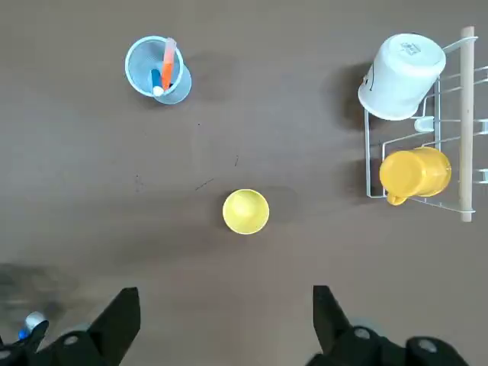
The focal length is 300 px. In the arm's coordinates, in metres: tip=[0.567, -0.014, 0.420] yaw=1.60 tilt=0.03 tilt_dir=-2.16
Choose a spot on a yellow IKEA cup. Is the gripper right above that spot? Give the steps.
Yellow IKEA cup: at (417, 171)
Going straight down, the gripper lands at: (246, 194)
Offset right in the image ≈ 0.235 m
Offset up in the image ≈ 0.044 m
Image right, in the arm's axes = (cos(yaw), sin(yaw)) = (cos(1.60), sin(1.60)) = (-0.029, 1.000)
Image up, in the arm's axes = (-sin(yaw), cos(yaw)) = (-1.000, -0.029)
Move = offset right × image right + offset up × image up = 0.235 × (-0.029, 1.000) + 0.044 × (-1.000, -0.029) = (-0.051, 0.234) m
Target = tip + move = (0.567, -0.014) + (-0.051, 0.234) = (0.516, 0.220) m
Distance to move = √((-0.051)² + 0.234²) = 0.239 m
Lined up (within 0.02 m)? 0.239 ≥ 0.02, so no
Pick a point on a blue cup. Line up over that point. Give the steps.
Blue cup: at (145, 55)
Going straight down, the gripper lands at: (246, 194)
Offset right in the image ≈ -0.159 m
Offset up in the image ≈ 0.233 m
Image right, in the arm's axes = (cos(yaw), sin(yaw)) = (cos(1.60), sin(1.60)) = (-0.029, 1.000)
Image up, in the arm's axes = (-sin(yaw), cos(yaw)) = (-1.000, -0.029)
Move = offset right × image right + offset up × image up = -0.159 × (-0.029, 1.000) + 0.233 × (-1.000, -0.029) = (-0.228, -0.166) m
Target = tip + move = (0.567, -0.014) + (-0.228, -0.166) = (0.339, -0.180) m
Distance to move = √((-0.228)² + (-0.166)²) = 0.282 m
Lined up before moving (within 0.02 m)? 0.282 ≥ 0.02, so no
